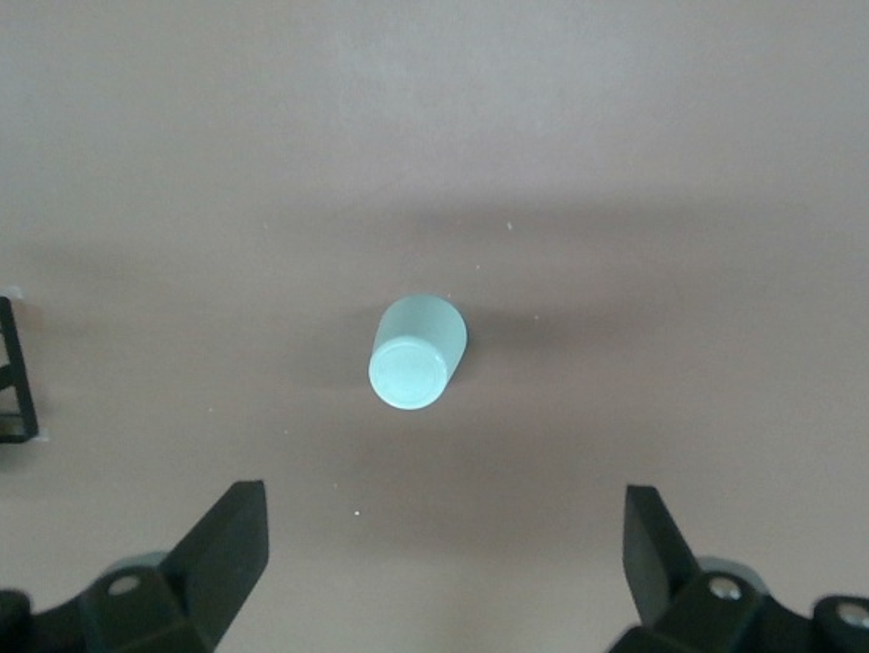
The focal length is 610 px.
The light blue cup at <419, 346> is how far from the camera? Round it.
43 cm
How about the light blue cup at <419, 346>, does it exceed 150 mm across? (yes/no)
No
